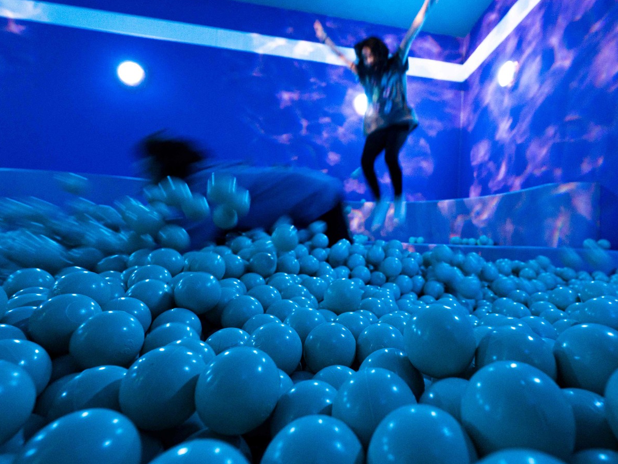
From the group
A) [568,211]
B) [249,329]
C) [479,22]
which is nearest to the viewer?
[249,329]

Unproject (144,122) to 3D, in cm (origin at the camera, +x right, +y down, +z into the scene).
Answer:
(-141, -95, 341)

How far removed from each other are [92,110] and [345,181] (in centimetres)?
225

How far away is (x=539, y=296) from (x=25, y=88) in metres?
4.01

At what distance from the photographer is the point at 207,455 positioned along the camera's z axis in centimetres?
25

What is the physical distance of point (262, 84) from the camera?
346 cm

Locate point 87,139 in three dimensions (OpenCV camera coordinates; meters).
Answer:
(-1.86, -0.79, 3.38)

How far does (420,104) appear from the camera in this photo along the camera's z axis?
3.57 metres

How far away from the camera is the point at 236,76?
11.3 ft

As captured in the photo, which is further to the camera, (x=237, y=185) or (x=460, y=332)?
(x=237, y=185)

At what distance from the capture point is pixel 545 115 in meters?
2.30

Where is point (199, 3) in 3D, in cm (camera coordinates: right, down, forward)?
(-97, -207, 349)

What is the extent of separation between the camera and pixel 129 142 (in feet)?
11.2

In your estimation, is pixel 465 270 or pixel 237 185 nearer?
pixel 465 270

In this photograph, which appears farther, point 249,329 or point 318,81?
point 318,81

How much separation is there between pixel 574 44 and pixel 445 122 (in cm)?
157

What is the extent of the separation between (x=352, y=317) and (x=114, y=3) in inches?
154

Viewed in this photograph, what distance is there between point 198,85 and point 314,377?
3.43 meters

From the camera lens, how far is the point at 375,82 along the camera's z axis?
2.45 m

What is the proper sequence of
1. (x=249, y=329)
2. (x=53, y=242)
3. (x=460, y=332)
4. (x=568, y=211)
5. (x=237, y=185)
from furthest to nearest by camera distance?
(x=568, y=211) > (x=237, y=185) > (x=53, y=242) > (x=249, y=329) > (x=460, y=332)

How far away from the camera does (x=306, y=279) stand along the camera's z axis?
1021 millimetres

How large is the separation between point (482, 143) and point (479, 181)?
0.34 m

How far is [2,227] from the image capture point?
3.81 ft
